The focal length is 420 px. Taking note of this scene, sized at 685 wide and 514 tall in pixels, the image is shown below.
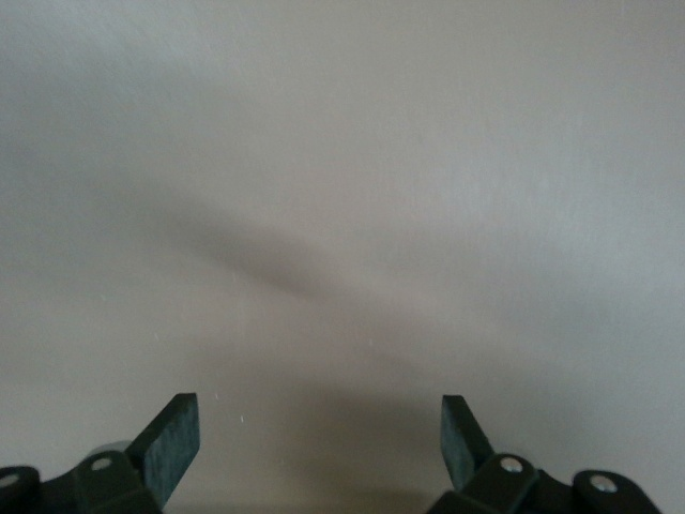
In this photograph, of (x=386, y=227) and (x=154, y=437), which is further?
(x=386, y=227)

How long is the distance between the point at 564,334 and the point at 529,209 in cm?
9.6

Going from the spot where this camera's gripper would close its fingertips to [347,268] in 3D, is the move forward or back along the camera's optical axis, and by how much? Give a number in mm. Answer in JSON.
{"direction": "forward", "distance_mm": 107}

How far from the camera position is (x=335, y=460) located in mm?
312

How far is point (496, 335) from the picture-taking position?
0.288 meters

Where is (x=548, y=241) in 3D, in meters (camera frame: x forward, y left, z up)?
(0.271, -0.133, 0.013)

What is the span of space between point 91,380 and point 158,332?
0.205 ft

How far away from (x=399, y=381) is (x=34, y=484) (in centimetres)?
22.7

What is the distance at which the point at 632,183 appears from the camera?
0.263 meters

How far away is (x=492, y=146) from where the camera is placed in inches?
9.98

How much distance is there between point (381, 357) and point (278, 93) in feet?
0.601

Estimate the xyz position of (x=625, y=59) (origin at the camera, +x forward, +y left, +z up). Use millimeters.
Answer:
(243, -165, 119)

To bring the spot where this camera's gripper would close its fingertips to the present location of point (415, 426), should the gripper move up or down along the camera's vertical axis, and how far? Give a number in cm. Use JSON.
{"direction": "down", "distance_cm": 6.0}

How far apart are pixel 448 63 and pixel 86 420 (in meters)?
0.341

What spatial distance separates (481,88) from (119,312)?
0.269 m

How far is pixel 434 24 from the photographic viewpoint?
0.234m

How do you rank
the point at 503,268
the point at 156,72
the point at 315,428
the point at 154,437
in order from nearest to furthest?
1. the point at 154,437
2. the point at 156,72
3. the point at 503,268
4. the point at 315,428

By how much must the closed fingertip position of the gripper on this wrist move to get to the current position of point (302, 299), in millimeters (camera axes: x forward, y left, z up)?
(112, 19, 37)

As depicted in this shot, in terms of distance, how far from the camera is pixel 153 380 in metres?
0.289

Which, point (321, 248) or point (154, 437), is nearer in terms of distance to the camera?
point (154, 437)

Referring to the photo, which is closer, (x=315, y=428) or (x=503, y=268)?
(x=503, y=268)

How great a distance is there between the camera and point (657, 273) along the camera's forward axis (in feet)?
0.919

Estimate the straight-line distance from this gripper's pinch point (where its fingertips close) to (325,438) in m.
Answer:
0.158

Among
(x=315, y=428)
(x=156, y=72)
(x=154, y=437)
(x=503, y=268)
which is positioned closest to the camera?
(x=154, y=437)

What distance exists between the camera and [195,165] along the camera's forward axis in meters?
0.251

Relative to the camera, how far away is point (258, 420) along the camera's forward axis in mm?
300

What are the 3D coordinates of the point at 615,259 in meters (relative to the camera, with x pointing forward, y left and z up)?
(0.276, -0.181, 0.001)
